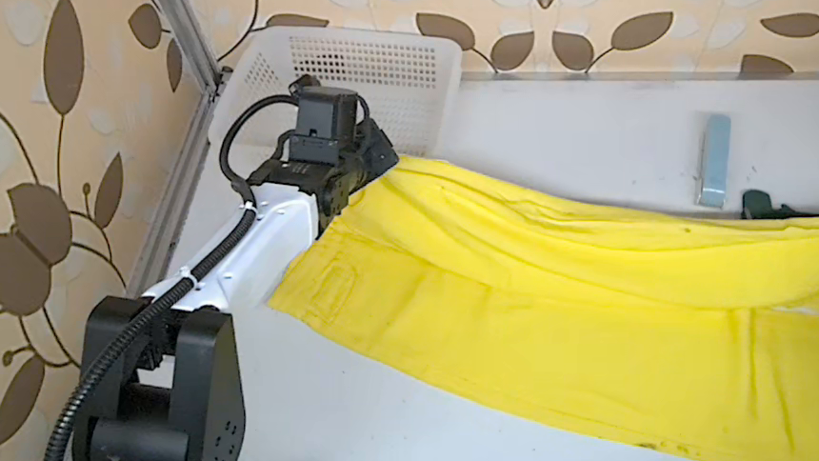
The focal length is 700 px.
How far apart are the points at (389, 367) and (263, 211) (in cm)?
38.6
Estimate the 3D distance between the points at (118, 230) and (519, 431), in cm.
61.5
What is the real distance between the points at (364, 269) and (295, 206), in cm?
39.0
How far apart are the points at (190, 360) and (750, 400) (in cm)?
68.6
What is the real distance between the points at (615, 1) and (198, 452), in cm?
90.3
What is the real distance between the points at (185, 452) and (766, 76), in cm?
108.5
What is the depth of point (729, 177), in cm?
106.6
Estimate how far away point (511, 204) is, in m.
0.93
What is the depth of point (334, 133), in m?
0.71
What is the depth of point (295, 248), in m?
0.63
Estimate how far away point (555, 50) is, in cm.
123.0
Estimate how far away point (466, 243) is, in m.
0.95
